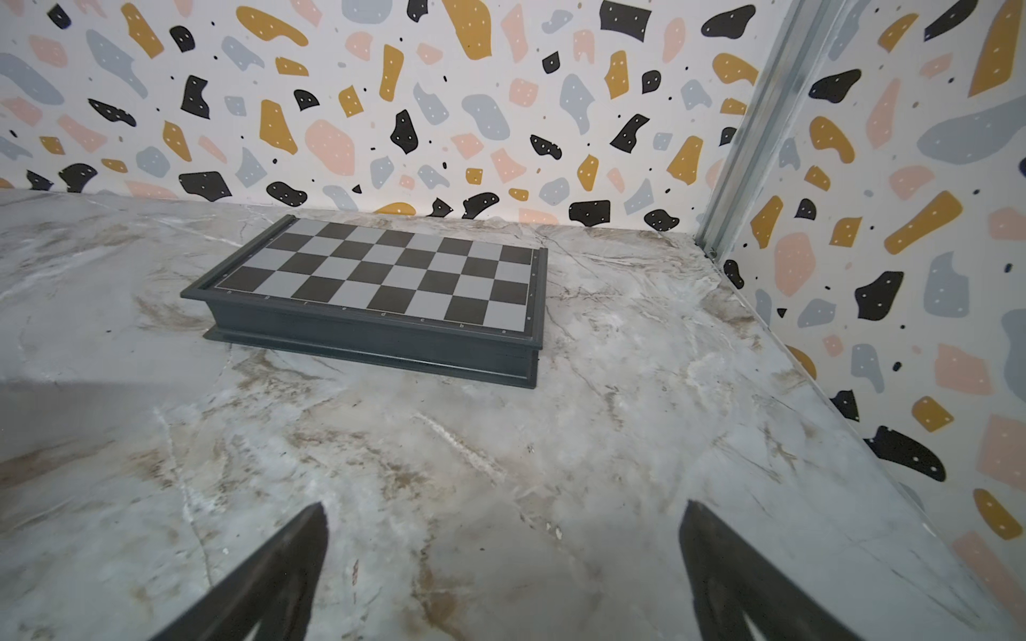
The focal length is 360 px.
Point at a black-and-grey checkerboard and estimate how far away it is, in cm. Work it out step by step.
Position in the image: (333, 263)
Edge pixels: (255, 253), (528, 290)
Size in the image = sqrt((528 - 255)^2 + (290 - 253)^2) = 275 px
Actual size ≈ 22.0 cm
Distance = focal length * actual size / size in the image = 360 * 22.0 / 275 = 28.8 cm
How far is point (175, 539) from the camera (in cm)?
16.9
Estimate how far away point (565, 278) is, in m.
0.360
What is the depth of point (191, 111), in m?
0.410
